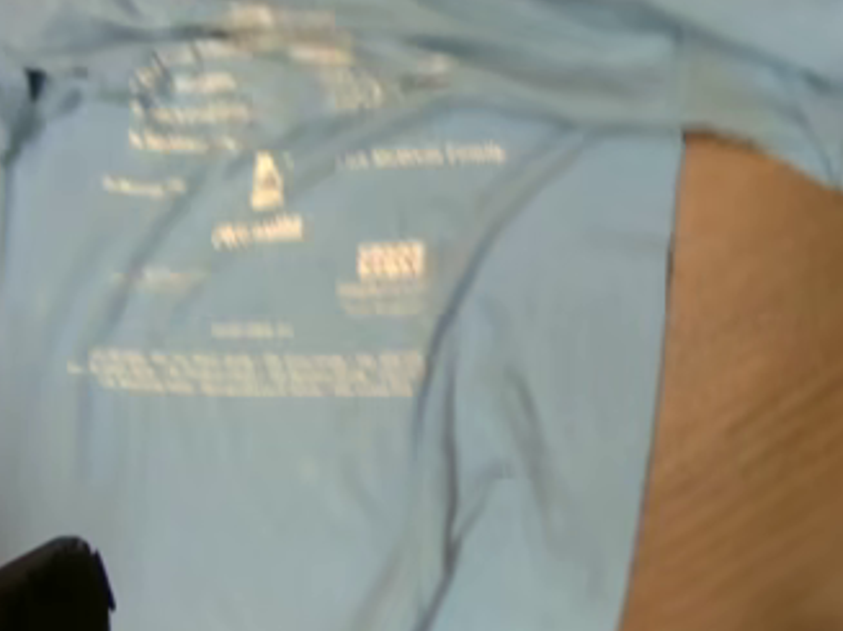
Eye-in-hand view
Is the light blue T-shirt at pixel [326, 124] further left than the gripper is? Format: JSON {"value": true}
